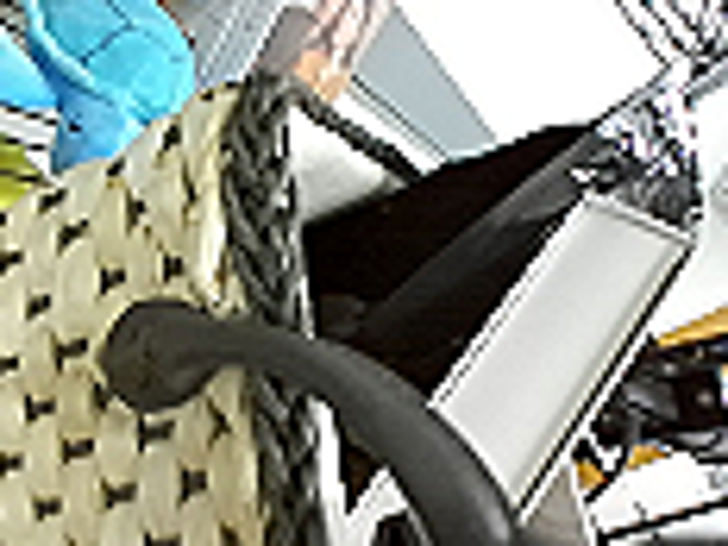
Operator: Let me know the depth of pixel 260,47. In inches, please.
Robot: around 21.8 inches
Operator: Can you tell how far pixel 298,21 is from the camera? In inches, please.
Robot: around 21.6 inches
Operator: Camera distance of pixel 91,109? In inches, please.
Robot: around 15.1 inches
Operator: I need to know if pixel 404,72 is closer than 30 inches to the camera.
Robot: no
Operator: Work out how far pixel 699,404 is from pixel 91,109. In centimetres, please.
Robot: around 49.5 centimetres
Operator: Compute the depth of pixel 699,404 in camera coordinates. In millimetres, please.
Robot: around 439 millimetres
